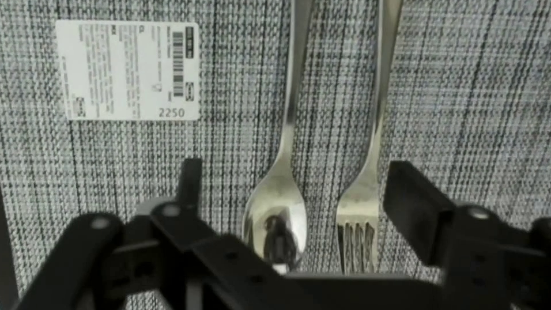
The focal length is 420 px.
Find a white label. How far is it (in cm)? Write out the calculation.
Pixel: (127, 70)
Edges: (59, 70), (199, 70)
Apparent size = 199 - 59 = 140 px
Real size ≈ 6.1 cm
Distance = focal length × real size / apparent size = 420 × 6.1 / 140 = 18.3 cm
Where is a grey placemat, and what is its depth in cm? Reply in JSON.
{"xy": [477, 41], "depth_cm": 19.1}
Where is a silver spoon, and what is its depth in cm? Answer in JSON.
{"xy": [293, 87], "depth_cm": 19.4}
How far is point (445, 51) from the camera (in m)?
0.192
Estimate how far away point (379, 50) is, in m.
0.185
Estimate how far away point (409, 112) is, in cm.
20.2
